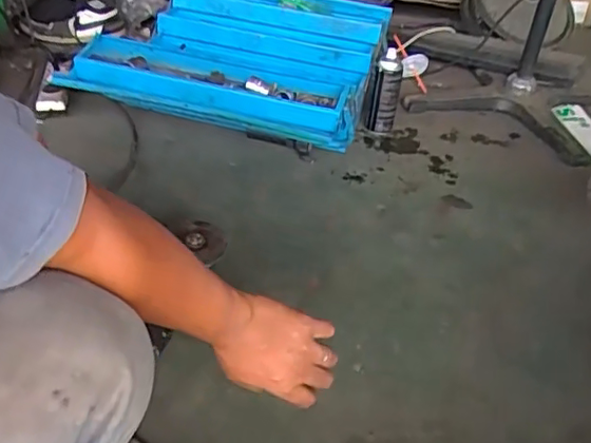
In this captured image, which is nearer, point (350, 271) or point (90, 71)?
point (350, 271)

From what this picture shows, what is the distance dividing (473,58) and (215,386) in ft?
3.877

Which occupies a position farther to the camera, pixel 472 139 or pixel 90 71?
pixel 472 139

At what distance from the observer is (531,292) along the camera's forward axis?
1.000 meters

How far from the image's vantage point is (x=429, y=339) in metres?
0.927

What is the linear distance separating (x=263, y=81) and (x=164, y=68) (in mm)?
212

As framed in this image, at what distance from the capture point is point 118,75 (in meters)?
1.171

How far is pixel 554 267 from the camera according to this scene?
1.037 m

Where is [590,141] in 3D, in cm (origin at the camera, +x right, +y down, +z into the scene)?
(70.3, -19.0, 147.6)

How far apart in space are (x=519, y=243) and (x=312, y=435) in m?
0.539

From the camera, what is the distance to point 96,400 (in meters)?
0.337

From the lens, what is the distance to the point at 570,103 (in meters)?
1.500

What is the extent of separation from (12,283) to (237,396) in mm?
531

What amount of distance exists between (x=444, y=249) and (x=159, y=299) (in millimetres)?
740

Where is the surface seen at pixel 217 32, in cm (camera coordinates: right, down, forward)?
(-18.6, -45.5, 148.6)

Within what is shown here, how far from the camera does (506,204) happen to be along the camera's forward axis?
3.826 ft

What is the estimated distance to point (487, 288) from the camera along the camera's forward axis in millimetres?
1013

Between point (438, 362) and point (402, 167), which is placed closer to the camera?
point (438, 362)

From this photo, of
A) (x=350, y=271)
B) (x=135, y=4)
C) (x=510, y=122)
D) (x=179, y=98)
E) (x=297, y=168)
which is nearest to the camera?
(x=350, y=271)

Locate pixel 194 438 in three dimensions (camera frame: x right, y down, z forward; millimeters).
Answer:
(-123, 265, 755)

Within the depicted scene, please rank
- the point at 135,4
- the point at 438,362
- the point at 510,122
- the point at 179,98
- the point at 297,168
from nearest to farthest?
the point at 438,362 < the point at 179,98 < the point at 297,168 < the point at 510,122 < the point at 135,4

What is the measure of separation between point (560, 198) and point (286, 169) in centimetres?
54.3

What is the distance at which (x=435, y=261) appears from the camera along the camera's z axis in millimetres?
1060
